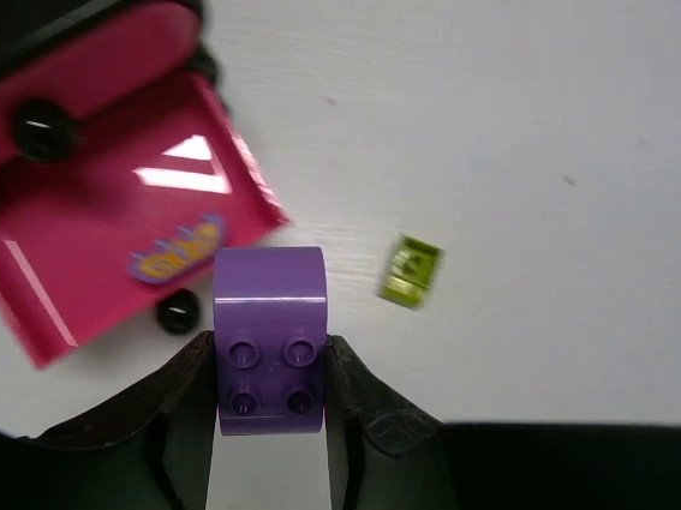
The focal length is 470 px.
<question>From the camera's view, is the claim 'the purple brick at (270, 312) is not right of the small lime square brick at (414, 261)' mistaken?</question>
<answer>No</answer>
<question>If a robot used the small lime square brick at (414, 261)'s position as its estimate of where the purple brick at (270, 312) is, which way would that estimate be off in the image, left or right?</question>
<answer>Right</answer>
<question>Does the small lime square brick at (414, 261) miss out on being the less distant of it and the purple brick at (270, 312) from the lens?</question>
<answer>Yes</answer>
